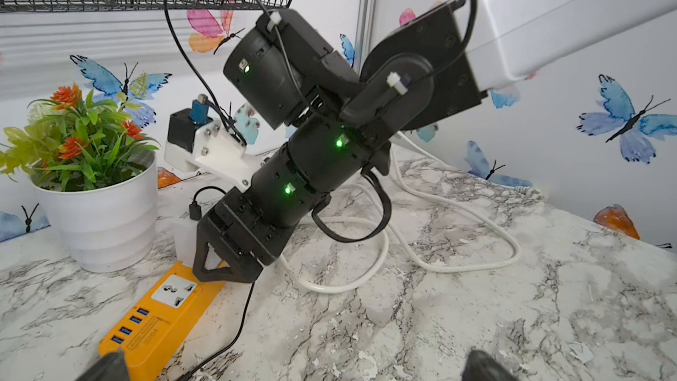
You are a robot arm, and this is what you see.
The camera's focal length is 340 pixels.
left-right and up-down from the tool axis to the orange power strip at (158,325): 119 mm to the left, 166 mm down.
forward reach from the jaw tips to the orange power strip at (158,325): 152 mm.
